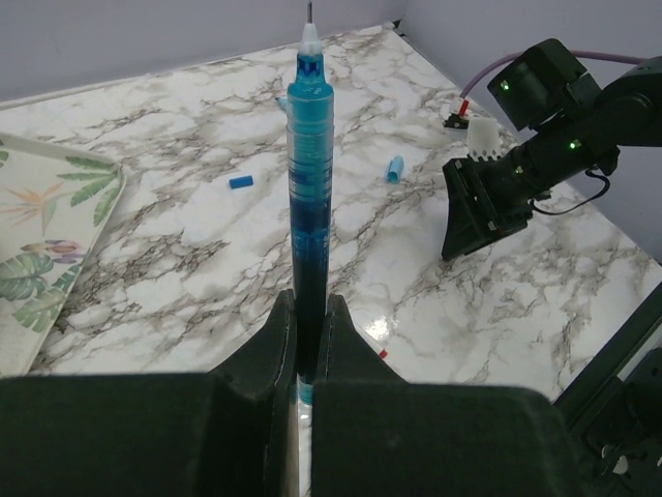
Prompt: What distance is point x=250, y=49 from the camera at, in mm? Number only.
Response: 716

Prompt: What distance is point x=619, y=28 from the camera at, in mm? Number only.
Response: 598

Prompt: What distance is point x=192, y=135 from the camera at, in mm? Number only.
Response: 579

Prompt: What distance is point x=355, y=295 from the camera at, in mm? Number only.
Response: 494

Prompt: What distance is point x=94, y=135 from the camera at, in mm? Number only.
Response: 544

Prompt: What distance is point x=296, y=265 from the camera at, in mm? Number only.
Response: 106

